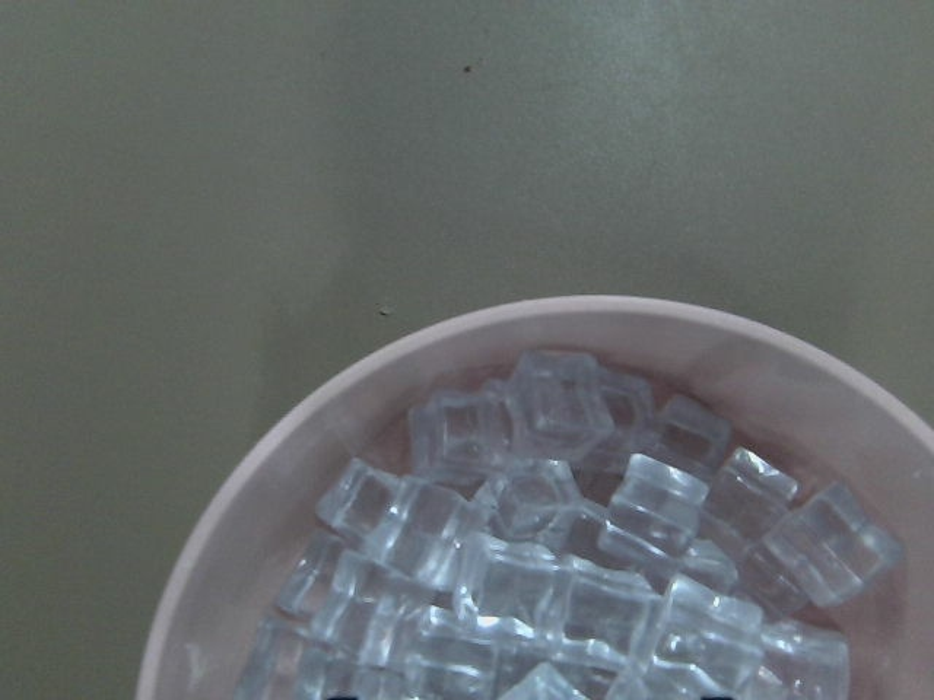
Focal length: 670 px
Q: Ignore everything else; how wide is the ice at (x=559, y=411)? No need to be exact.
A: about 3 centimetres
